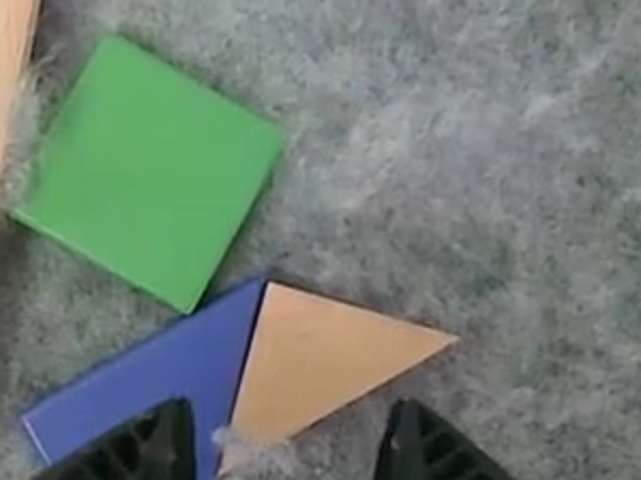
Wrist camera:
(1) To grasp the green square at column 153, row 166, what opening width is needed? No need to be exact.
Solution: The green square at column 153, row 166 is approximately 4 cm in width.
